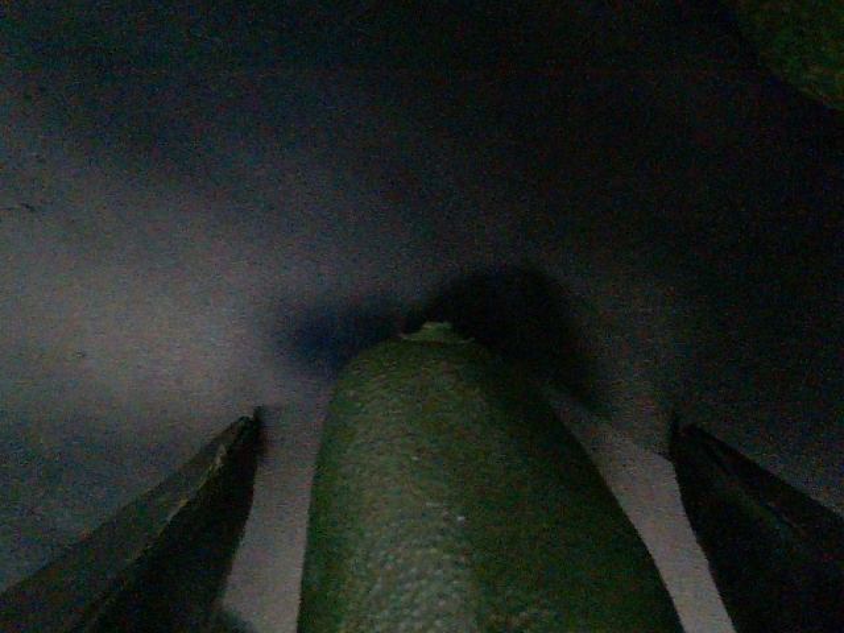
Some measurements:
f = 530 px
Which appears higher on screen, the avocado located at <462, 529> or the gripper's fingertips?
The gripper's fingertips
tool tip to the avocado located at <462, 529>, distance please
Around 43 mm
